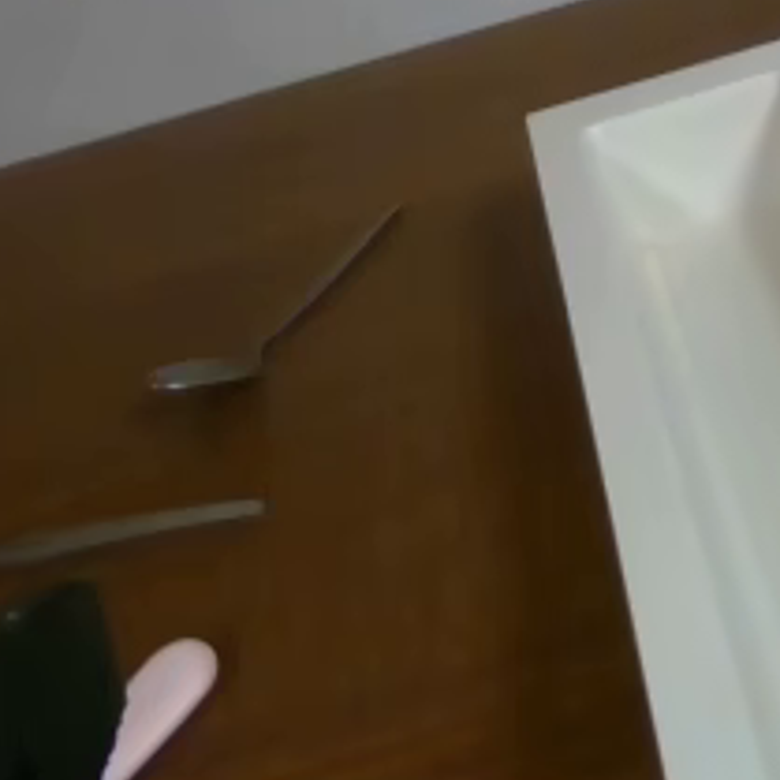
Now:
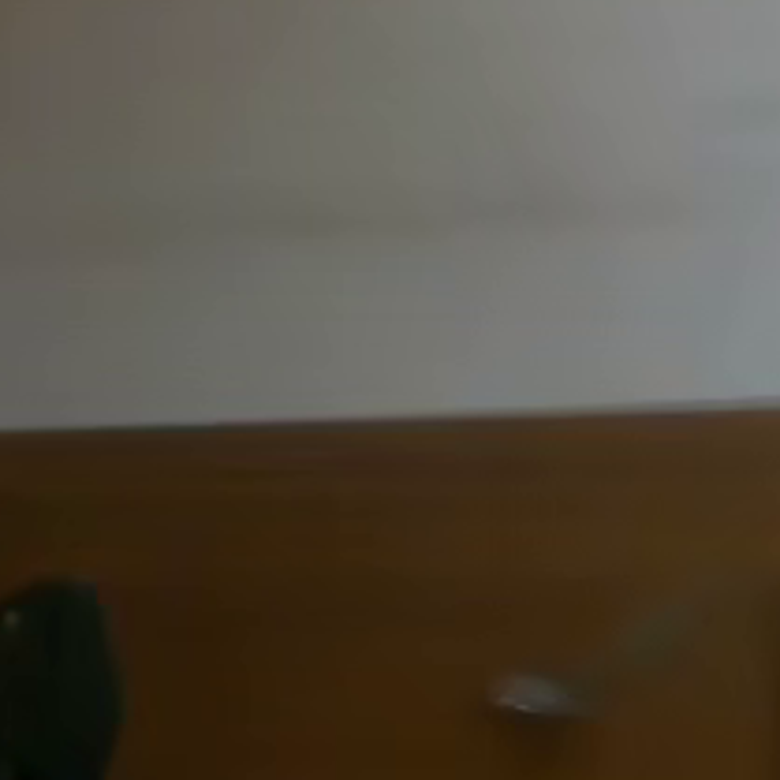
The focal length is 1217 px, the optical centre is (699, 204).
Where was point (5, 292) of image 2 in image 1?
out of view
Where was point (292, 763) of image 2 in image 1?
out of view
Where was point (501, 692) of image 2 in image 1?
[163, 381]
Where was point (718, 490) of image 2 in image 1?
[384, 131]
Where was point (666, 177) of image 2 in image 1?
out of view
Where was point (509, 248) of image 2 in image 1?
out of view
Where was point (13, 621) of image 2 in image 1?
on the gripper
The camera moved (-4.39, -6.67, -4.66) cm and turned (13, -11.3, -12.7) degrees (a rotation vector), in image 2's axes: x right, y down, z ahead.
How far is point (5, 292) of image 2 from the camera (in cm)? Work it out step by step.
In image 1: out of view, so can't triangulate
Estimated depth: about 68.8 cm
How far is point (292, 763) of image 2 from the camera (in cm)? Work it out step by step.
In image 1: out of view, so can't triangulate
Estimated depth: about 44.8 cm
